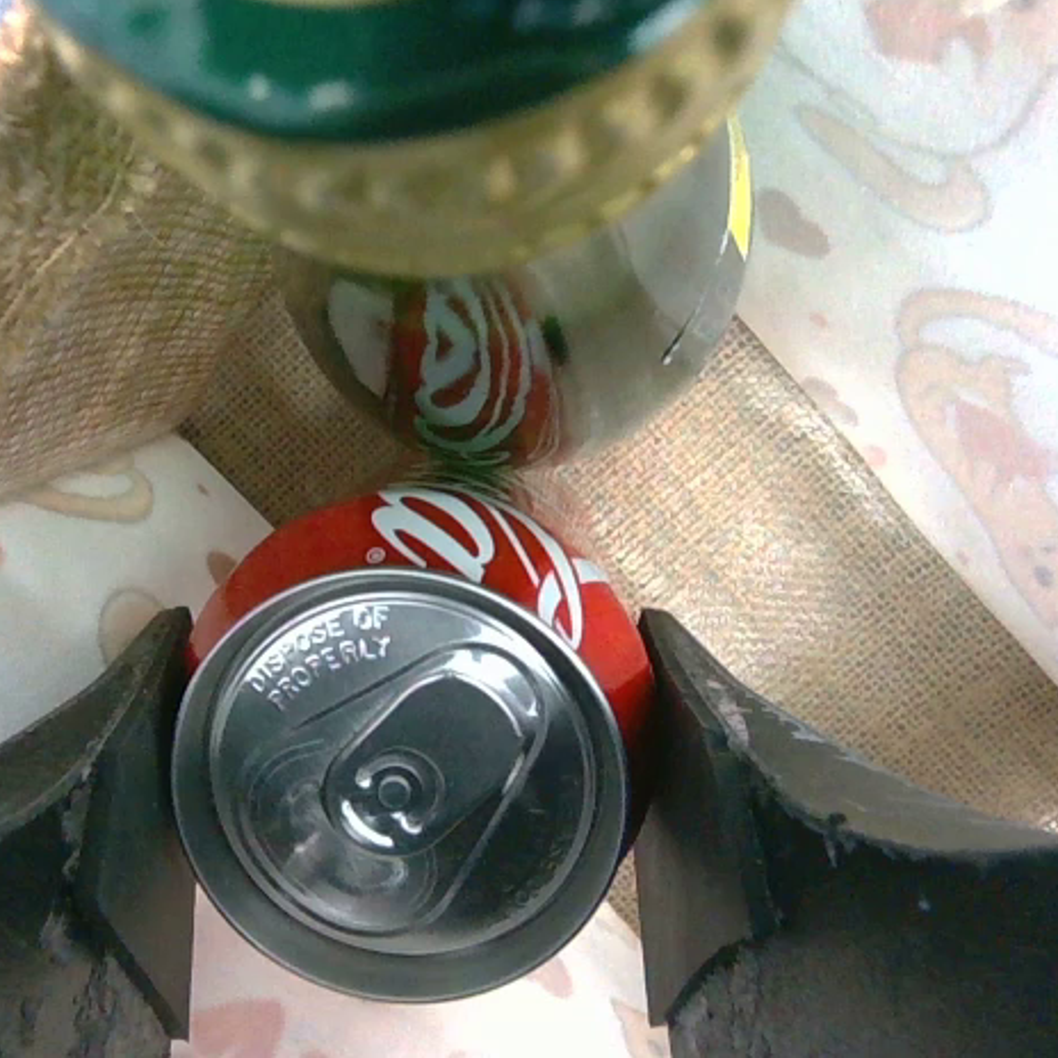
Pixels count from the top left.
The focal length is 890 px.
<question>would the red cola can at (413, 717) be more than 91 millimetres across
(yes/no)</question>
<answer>No.</answer>
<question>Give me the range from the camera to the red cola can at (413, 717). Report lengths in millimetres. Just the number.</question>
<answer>98</answer>
